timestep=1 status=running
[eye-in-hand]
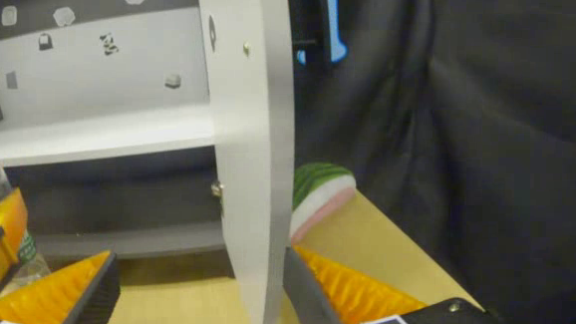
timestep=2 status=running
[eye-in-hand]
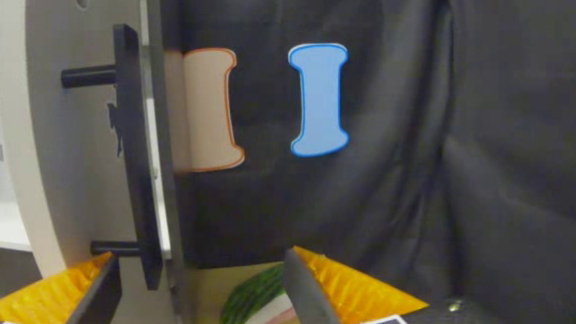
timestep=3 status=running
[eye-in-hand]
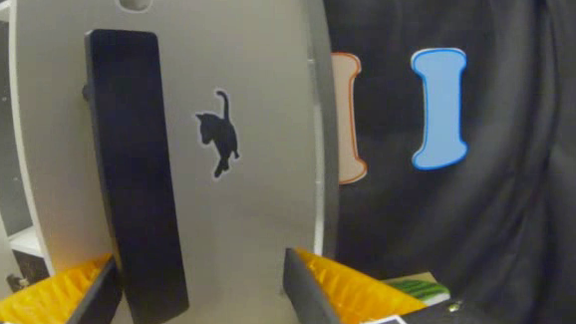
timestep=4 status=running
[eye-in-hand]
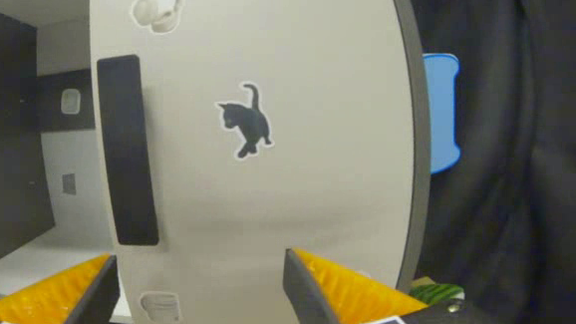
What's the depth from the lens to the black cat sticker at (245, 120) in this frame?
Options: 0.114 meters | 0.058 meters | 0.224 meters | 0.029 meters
0.224 meters
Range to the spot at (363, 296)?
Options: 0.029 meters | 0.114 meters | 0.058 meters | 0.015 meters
0.114 meters
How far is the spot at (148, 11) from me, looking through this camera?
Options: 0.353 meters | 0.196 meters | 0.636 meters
0.196 meters
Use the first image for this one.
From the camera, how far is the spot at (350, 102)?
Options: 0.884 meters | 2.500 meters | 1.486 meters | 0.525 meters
0.884 meters
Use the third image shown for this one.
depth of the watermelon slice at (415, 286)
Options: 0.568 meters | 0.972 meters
0.568 meters
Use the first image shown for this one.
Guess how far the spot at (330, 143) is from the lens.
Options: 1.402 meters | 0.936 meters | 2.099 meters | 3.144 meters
0.936 meters
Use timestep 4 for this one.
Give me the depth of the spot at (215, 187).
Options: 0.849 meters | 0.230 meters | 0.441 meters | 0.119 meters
0.230 meters
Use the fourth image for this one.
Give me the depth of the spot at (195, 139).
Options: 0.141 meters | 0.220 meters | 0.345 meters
0.220 meters
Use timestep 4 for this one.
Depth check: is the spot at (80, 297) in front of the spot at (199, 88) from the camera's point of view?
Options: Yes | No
Yes
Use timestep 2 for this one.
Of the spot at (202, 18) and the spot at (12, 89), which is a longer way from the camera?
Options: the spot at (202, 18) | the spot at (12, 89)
the spot at (202, 18)
